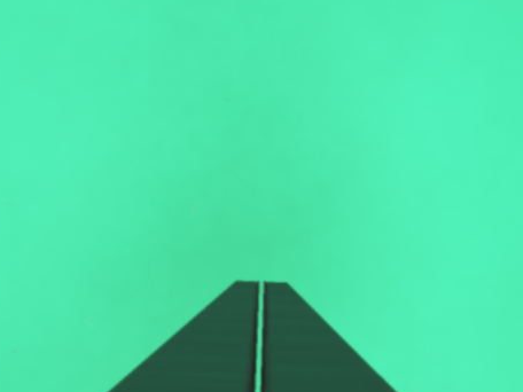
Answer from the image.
Do I correct left or right to get aligned with point x=90, y=279?
Answer: For alignment with point x=90, y=279, the direction of travel is left.
Work out how far left or right point x=363, y=146 is from the claw.
Answer: The left-right offset of point x=363, y=146 with respect to the end effector is 3.6 centimeters right.
Robot, how far forward along the approach axis is point x=90, y=279 from your fingertips?
Answer: The gripper's remaining advance to be level with point x=90, y=279 is 8.7 centimeters.
how far ahead along the gripper direction is point x=363, y=146
Answer: In the pointing direction, the distance still to close between the jaws and point x=363, y=146 is 11.0 centimeters.
vertical offset of point x=410, y=337 from the tool axis in the end effector's frame?
Answer: Seen from the wrist camera, point x=410, y=337 sits off the gripper axis vertically, at 7.8 centimeters down.
Must the jaws be moved left so they line up with point x=410, y=337? Write 1 for yes and 0 for no.
Answer: 0
